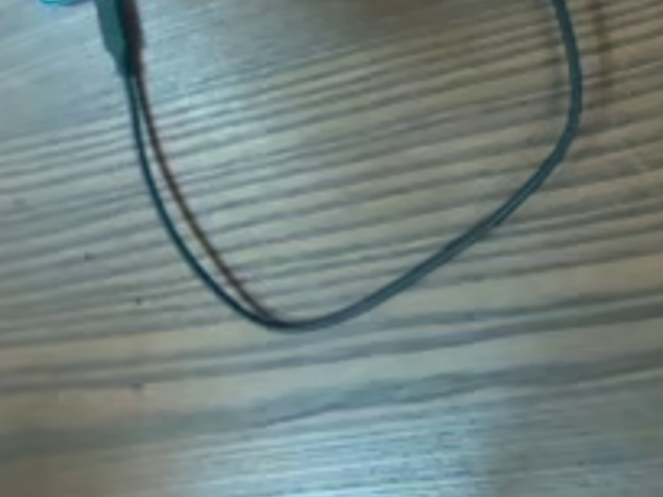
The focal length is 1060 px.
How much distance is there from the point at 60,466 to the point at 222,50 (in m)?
0.217

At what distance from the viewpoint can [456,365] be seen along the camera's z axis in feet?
1.346

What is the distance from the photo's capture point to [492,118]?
382mm

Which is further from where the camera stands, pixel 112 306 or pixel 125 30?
pixel 112 306

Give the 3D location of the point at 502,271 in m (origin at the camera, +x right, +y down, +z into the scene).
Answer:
(0.065, 0.008, 0.393)

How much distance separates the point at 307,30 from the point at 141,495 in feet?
0.747

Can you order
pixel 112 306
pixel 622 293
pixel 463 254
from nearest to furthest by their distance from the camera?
1. pixel 622 293
2. pixel 463 254
3. pixel 112 306

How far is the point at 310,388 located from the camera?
17.48 inches

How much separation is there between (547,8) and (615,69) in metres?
0.033

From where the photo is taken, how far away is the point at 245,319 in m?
0.452

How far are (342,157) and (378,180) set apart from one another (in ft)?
0.057

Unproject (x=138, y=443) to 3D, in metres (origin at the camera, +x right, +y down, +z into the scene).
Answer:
(-0.084, 0.086, 0.493)

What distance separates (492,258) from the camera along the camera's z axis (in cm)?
39.4

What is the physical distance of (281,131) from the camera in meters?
0.425

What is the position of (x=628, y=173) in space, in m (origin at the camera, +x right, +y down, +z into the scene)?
(0.106, -0.026, 0.363)

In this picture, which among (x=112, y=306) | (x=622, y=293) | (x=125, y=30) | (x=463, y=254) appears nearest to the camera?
(x=622, y=293)

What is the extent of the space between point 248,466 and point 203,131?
5.70 inches

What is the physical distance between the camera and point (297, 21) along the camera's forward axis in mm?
411

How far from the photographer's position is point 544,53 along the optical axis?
1.207ft

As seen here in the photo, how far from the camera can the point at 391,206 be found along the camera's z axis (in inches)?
16.11

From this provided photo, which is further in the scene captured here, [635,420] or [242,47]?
[242,47]

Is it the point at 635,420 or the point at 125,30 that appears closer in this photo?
the point at 635,420

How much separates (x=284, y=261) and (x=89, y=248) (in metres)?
0.098
